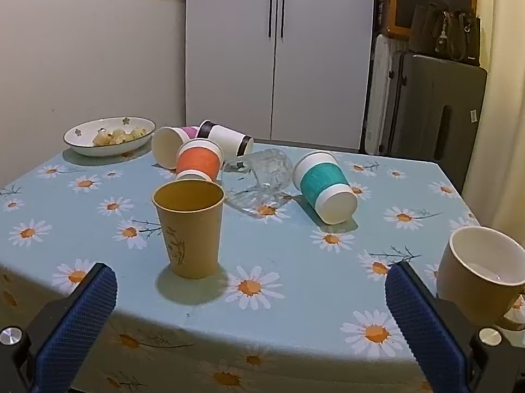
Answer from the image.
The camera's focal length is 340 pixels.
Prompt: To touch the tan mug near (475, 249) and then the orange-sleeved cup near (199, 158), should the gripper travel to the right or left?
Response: Left.

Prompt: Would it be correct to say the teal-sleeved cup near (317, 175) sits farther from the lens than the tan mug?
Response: Yes.

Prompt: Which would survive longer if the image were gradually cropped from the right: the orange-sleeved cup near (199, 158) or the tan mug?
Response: The orange-sleeved cup.

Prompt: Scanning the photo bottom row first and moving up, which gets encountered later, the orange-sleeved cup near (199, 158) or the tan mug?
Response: The orange-sleeved cup.

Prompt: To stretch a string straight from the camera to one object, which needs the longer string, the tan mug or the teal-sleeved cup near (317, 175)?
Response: The teal-sleeved cup.

